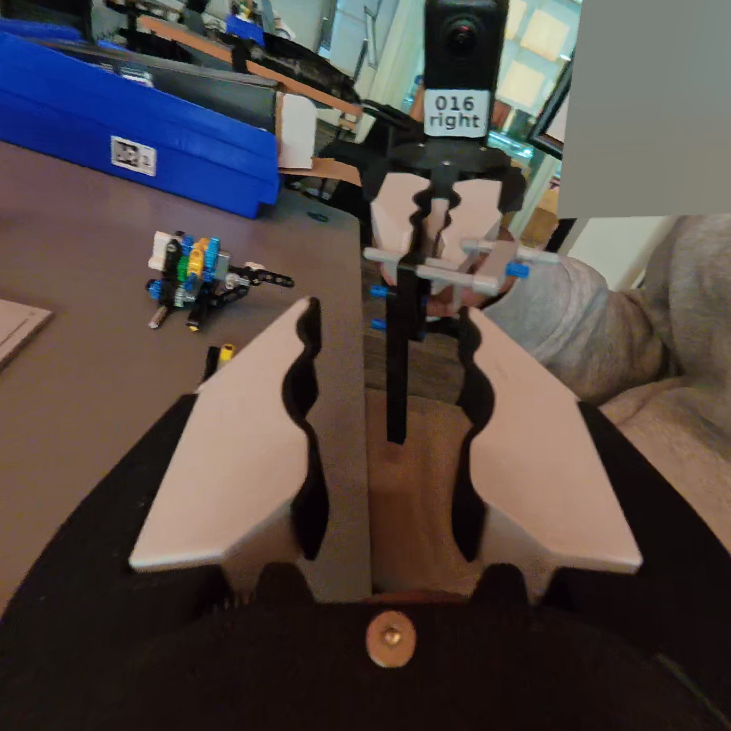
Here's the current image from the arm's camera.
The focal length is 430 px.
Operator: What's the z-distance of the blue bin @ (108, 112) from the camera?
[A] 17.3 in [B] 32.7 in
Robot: [A]
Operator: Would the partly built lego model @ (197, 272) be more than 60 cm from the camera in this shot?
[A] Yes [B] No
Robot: [B]
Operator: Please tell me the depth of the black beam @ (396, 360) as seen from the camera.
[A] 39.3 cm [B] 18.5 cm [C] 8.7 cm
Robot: [B]
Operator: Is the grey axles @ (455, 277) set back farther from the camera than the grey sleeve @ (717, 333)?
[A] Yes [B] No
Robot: [B]
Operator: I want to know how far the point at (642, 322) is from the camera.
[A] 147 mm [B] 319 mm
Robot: [B]
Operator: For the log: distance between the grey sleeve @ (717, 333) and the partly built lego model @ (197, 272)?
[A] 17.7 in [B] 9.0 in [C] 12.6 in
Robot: [C]
